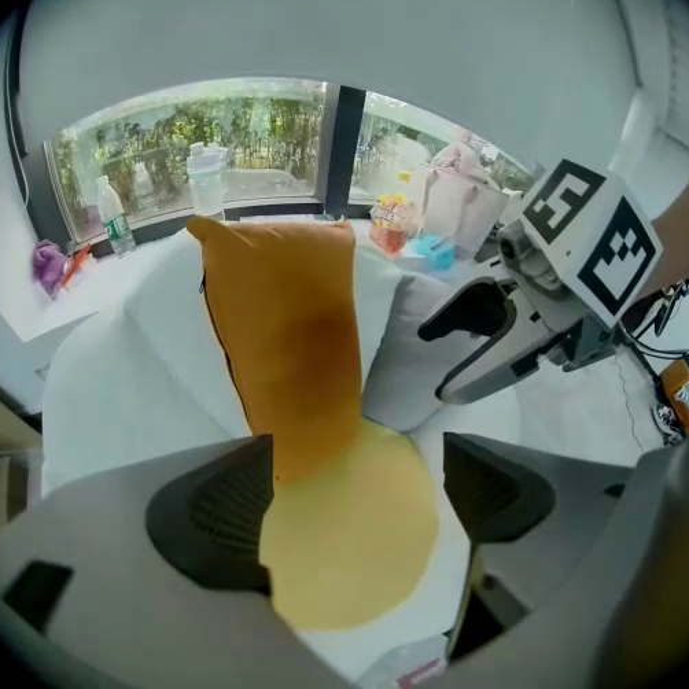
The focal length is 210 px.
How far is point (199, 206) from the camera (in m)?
0.389
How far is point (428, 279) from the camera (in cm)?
42.1
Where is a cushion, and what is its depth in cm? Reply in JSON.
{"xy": [277, 283], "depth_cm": 19.9}
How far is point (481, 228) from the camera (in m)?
0.568
